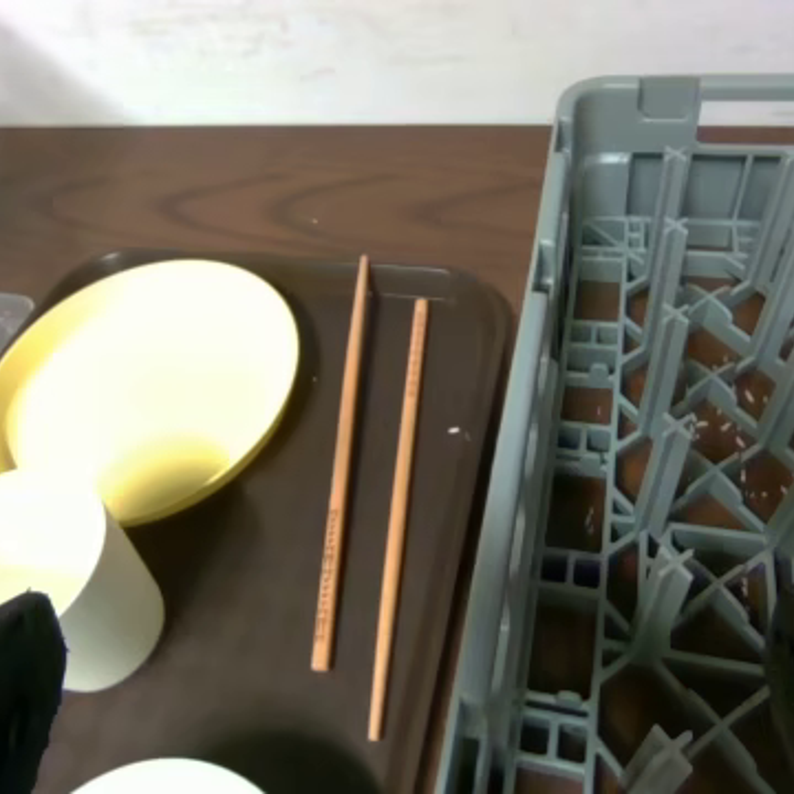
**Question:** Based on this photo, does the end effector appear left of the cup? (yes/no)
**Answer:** no

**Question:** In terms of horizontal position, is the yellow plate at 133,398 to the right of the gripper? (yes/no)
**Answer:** no

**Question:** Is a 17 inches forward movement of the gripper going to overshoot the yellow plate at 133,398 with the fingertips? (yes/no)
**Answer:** yes

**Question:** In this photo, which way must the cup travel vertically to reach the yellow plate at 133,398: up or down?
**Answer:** up

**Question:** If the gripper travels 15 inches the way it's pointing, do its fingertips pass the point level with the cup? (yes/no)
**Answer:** yes

